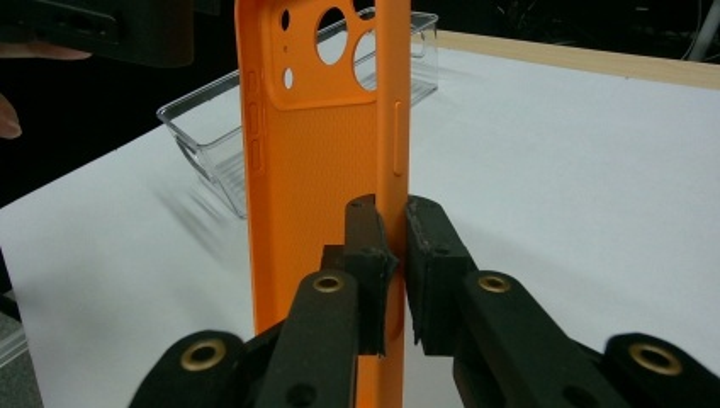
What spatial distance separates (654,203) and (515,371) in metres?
0.254

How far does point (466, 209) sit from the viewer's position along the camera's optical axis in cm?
26.3

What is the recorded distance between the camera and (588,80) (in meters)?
0.356

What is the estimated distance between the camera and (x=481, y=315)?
6.2 cm

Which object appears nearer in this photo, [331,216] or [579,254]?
[331,216]

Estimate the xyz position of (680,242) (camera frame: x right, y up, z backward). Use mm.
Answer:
(188, -22, -214)

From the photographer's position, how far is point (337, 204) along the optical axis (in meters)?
0.125

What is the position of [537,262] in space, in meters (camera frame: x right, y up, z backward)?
(0.108, -0.035, -0.222)

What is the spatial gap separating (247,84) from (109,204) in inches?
11.78

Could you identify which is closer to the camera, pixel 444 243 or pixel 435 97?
pixel 444 243

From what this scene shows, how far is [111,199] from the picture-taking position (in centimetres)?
35.4

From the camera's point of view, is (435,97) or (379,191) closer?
(379,191)

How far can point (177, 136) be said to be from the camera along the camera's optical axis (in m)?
0.288

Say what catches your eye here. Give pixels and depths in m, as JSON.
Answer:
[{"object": "orange phone case", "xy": [328, 153], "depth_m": 0.122}]

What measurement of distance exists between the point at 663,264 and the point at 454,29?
1.560 m

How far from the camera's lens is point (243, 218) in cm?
29.8

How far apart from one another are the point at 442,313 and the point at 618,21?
73.30 inches

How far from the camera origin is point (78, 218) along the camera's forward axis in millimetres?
342
